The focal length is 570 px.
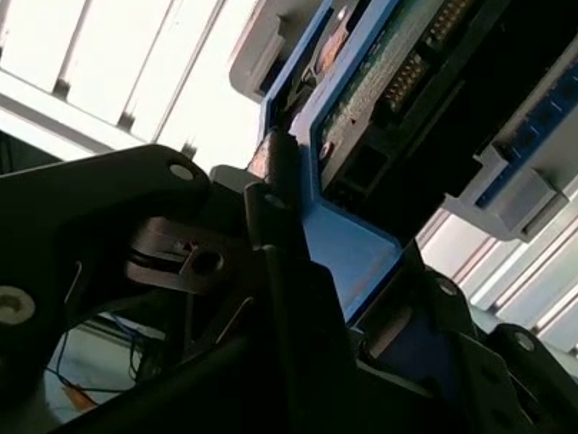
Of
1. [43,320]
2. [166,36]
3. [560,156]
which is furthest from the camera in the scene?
[560,156]

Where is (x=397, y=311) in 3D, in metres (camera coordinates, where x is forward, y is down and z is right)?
(0.128, 0.021, 0.024)

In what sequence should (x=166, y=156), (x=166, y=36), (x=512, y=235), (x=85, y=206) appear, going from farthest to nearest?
(x=512, y=235), (x=166, y=36), (x=166, y=156), (x=85, y=206)

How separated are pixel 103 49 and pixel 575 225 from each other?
307mm

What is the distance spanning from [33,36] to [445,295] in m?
0.283

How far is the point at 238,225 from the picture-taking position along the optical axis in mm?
116

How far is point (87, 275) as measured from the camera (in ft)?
0.318

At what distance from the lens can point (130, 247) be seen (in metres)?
0.104

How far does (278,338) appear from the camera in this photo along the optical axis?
0.079 meters

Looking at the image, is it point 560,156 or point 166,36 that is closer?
point 166,36

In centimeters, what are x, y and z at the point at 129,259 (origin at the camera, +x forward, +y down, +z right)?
(10.5, 0.8, -3.0)

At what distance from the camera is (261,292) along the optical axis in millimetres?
91

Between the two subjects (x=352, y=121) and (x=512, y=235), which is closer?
(x=352, y=121)

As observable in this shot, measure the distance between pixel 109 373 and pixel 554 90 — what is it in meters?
1.316

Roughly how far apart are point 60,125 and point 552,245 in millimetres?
321

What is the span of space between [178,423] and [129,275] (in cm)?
4.2

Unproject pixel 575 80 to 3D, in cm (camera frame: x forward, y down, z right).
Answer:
(29.5, -7.0, 14.9)

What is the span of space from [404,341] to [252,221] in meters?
0.041

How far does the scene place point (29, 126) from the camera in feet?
1.102

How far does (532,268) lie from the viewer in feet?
1.251

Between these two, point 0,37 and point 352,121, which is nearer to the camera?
point 352,121

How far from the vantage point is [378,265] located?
5.13 inches

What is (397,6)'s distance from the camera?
0.136 m
